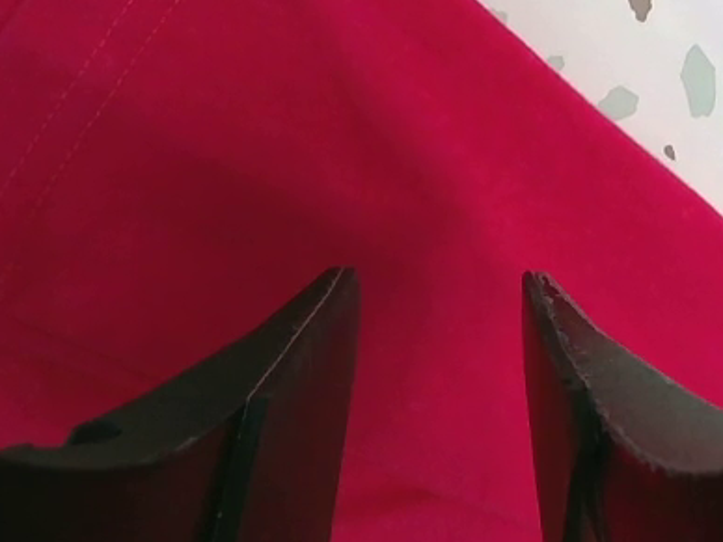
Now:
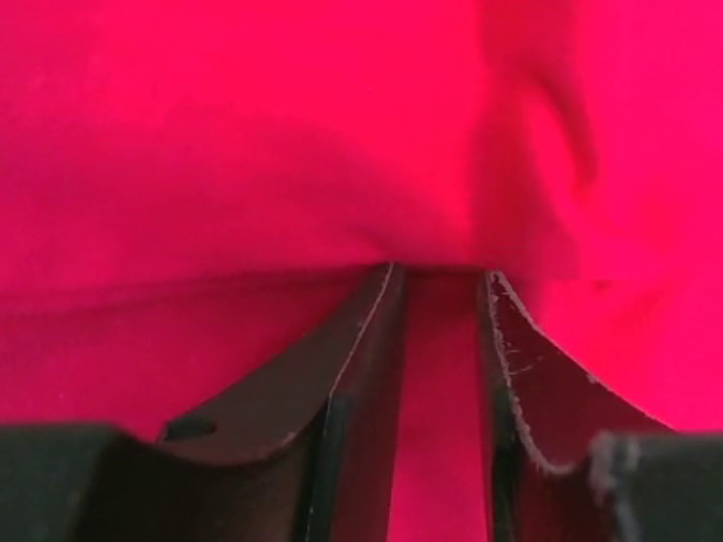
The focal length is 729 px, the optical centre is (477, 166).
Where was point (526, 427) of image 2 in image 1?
on the gripper
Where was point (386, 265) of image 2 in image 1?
moved
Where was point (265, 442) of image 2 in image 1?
on the gripper
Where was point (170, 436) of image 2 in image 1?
on the gripper
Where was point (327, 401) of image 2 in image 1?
on the gripper
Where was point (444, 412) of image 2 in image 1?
out of view
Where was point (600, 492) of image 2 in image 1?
on the gripper
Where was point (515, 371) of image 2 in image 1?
on the gripper
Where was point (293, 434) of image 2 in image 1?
on the gripper
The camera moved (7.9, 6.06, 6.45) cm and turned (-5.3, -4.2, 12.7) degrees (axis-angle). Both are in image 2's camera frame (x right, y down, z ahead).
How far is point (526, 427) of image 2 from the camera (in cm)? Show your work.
Same point in image 1: it moves with the camera, so can't triangulate
Estimated depth ≈ 7.4 cm
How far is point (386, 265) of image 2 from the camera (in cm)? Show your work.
Same point in image 1: it moved, so can't triangulate
Estimated depth ≈ 13.8 cm
